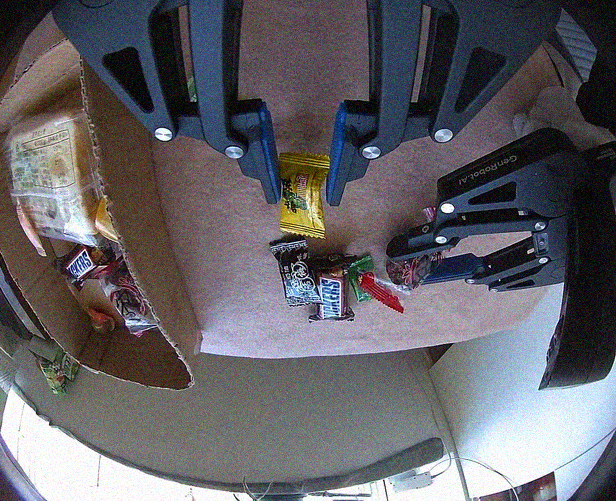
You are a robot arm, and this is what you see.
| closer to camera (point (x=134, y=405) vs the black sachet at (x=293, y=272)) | The black sachet at (x=293, y=272). |
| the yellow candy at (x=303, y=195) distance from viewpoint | 12 centimeters. |
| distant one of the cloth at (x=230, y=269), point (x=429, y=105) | The cloth at (x=230, y=269). |
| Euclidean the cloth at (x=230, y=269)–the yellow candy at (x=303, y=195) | 9 centimeters. |
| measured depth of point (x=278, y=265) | 18 centimeters. |
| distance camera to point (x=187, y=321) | 17 centimeters. |
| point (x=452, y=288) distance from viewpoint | 22 centimeters. |
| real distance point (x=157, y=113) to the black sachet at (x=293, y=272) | 13 centimeters. |
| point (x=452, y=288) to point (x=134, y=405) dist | 77 centimeters. |
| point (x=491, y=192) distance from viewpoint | 8 centimeters. |
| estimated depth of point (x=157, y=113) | 5 centimeters. |
